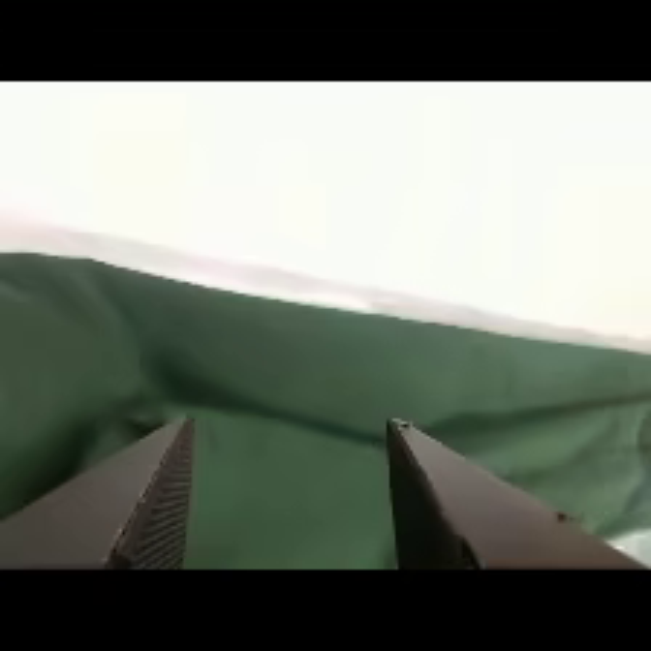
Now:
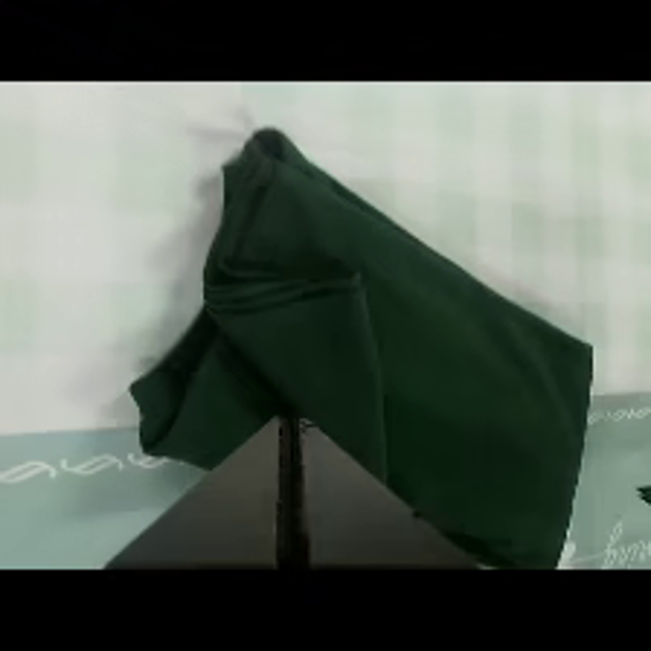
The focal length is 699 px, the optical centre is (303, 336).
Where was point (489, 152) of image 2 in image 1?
[565, 305]
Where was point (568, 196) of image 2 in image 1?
[611, 343]
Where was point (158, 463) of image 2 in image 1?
out of view
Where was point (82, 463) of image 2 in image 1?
out of view
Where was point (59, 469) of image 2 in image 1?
out of view
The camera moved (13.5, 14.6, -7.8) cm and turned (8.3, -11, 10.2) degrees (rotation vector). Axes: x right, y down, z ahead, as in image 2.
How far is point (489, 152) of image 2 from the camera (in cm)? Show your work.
Same point in image 1: (565, 305)
Lens distortion: small
With the camera's turn undone = (565, 305) rotated by (-8.3, 11, -10.2) degrees = (730, 345)
Disparity in x = 730 − 489 = 241 px
Pixels from centre = 730 − 303 = 427 px
Depth = (focal length × move right − pixels from centre × move ahead) / disparity = (699 × 13.5 − 427 × (-7.8)) / 241 = (9436.5 − (-3330.6)) / 241 = 12767.1 / 241 = 53.0 cm
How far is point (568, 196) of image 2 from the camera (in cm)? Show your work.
Same point in image 1: (611, 343)
Lens distortion: small
With the camera's turn undone = (611, 343) rotated by (-8.3, 11, -10.2) degrees = (796, 377)
Disparity in x = 796 − 568 = 228 px
Pixels from centre = 796 − 303 = 493 px
Depth = (focal length × move right − pixels from centre × move ahead) / disparity = (699 × 13.5 − 493 × (-7.8)) / 228 = (9436.5 − (-3845.4)) / 228 = 13281.9 / 228 = 58.3 cm
